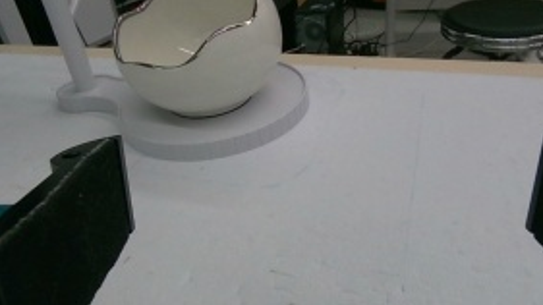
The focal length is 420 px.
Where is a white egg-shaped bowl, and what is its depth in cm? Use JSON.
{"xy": [176, 72], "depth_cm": 28.8}
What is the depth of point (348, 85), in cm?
39.3
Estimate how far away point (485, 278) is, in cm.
20.1
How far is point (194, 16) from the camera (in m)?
0.37
